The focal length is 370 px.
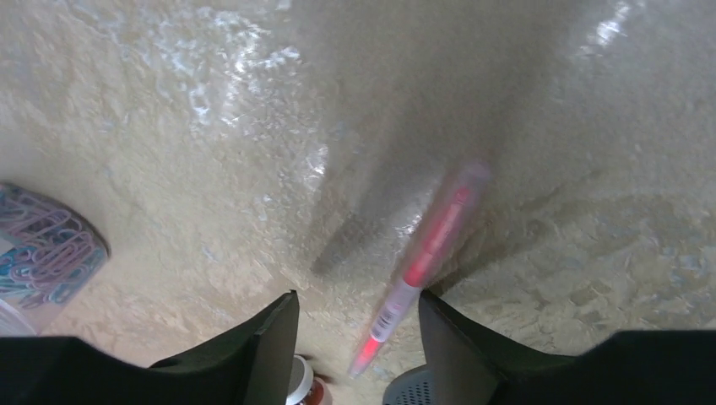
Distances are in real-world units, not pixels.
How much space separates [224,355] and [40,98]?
11.6 cm

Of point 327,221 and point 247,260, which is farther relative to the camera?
point 247,260

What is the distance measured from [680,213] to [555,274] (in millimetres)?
39

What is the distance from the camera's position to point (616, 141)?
0.089 metres

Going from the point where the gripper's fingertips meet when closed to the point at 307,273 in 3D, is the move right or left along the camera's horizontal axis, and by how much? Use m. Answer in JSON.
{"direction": "left", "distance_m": 0.022}

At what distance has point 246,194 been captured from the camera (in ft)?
0.435

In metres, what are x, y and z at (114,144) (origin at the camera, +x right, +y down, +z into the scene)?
(-0.090, -0.022, 0.130)

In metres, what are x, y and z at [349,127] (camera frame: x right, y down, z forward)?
(-0.004, -0.022, 0.104)

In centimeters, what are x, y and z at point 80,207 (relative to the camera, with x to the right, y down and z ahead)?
(-12.8, 0.0, 16.3)

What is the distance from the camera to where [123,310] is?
0.235 metres

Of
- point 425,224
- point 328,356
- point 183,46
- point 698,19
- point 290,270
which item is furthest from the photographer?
point 328,356

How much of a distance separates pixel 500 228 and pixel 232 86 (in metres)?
0.091

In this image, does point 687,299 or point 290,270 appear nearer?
point 687,299

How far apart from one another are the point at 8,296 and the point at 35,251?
0.76 inches

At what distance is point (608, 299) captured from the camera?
12.7 centimetres

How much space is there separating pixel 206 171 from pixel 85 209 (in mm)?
79

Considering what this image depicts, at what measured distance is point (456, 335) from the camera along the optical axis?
0.091 metres

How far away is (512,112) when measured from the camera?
0.090 meters

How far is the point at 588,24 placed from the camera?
7.4 cm

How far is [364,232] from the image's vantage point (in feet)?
0.434

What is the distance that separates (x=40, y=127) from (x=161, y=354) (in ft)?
0.675

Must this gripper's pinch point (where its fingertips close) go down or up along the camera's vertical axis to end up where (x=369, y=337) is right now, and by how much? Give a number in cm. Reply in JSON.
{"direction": "down", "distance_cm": 3.0}

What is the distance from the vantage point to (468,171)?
0.344 ft

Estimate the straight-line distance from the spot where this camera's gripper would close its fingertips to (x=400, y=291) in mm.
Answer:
18

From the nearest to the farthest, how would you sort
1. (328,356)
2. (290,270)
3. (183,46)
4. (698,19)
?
(698,19) < (183,46) < (290,270) < (328,356)

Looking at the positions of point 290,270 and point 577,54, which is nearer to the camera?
point 577,54

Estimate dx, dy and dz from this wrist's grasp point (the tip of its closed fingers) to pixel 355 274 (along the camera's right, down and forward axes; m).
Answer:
(-0.001, -0.008, 0.004)
